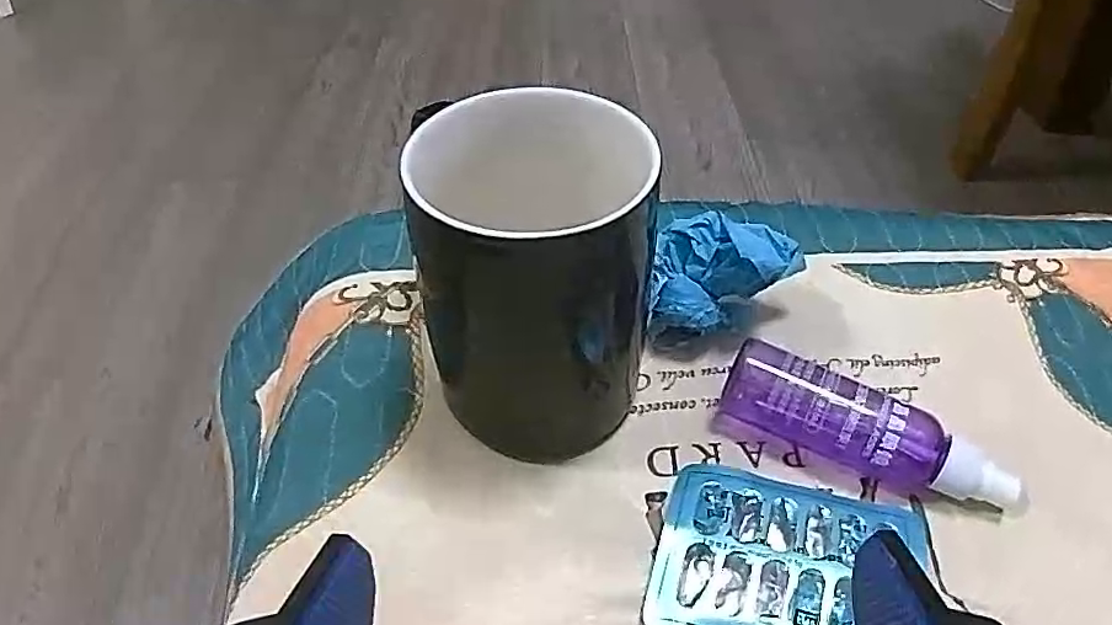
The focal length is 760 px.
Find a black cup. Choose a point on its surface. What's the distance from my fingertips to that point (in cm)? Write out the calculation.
Where the fingertips would meet: at (612, 552), depth ≈ 13.1 cm
Black cup: at (530, 192), depth ≈ 25.6 cm
Ahead = object depth - fingertip depth = 25.6 - 13.1 = 12.5 cm
Right of the fingertips ≈ -2.8 cm
Down from the fingertips ≈ -9.1 cm
Total distance = √(ahead² + right² + down²) = √(12.5² + (-2.8)² + (-9.1)²) = 15.7 cm
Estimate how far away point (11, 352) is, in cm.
61.3
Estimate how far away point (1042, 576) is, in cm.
25.7
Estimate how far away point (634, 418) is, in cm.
30.4
